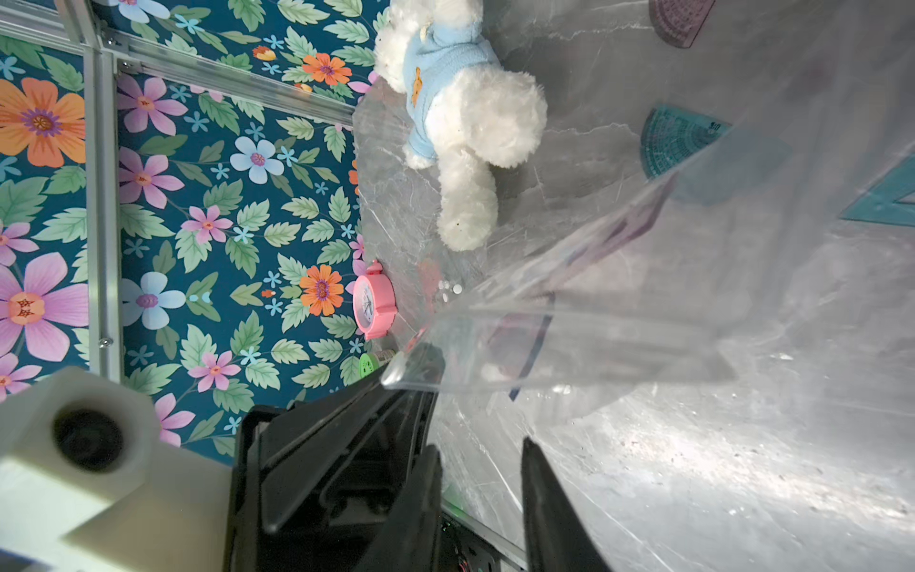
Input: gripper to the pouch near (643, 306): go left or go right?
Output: Right, I think.
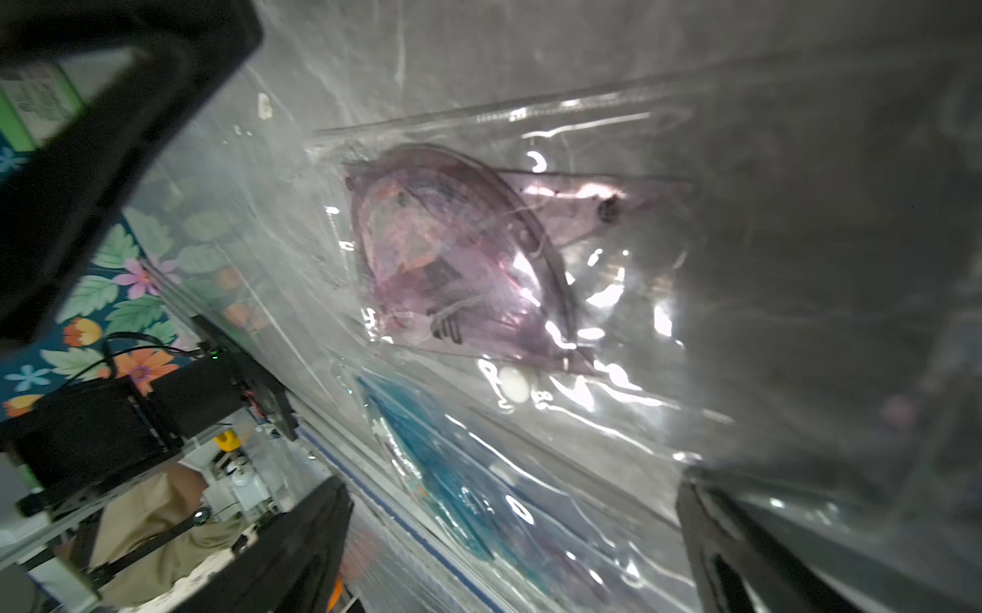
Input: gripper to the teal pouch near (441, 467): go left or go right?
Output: Left, I think.
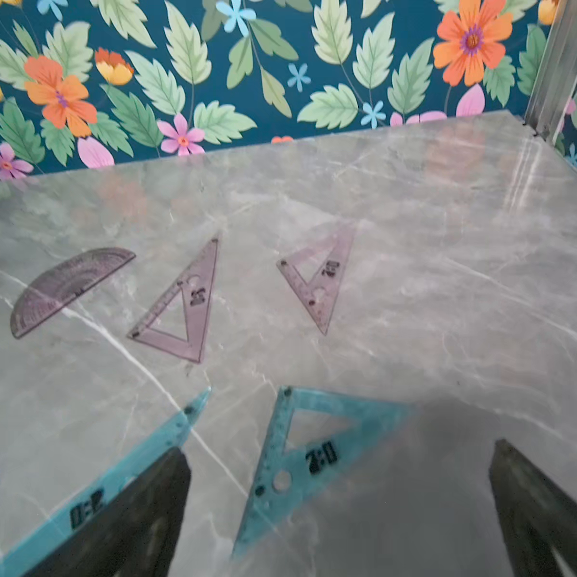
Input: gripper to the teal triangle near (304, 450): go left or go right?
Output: Left, I think.
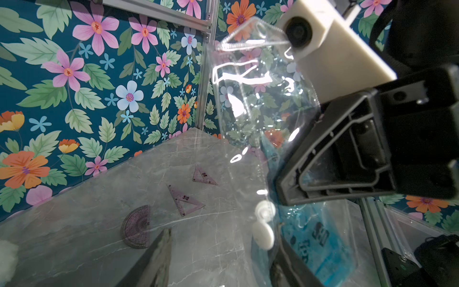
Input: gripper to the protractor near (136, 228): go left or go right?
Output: Left, I think.
